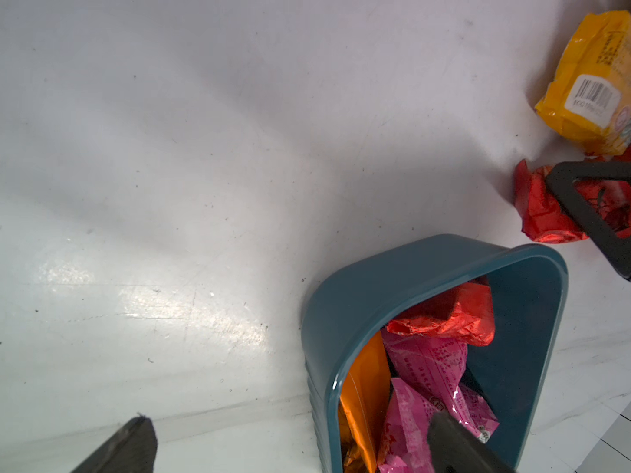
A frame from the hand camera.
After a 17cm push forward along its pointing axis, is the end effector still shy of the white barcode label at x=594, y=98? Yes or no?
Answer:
No
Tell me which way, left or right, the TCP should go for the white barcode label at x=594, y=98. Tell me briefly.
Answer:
Right!
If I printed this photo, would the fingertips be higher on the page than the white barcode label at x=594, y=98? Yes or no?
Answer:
No.
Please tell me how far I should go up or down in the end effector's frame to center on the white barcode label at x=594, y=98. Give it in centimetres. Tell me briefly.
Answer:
A correction of 9.0cm up.
